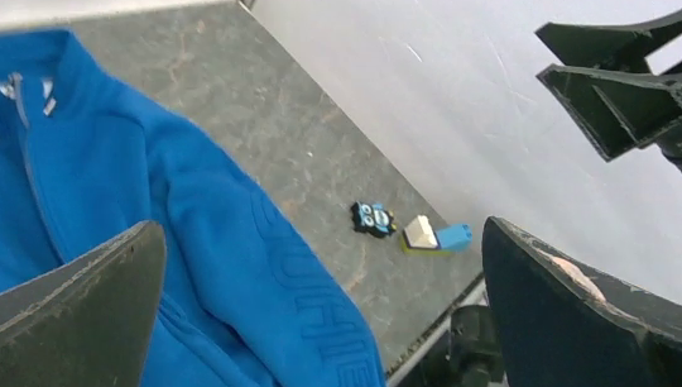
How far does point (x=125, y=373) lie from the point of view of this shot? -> 12.0 centimeters
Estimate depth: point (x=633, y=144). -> 38.5 centimeters
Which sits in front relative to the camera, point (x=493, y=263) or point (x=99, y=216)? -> point (x=493, y=263)
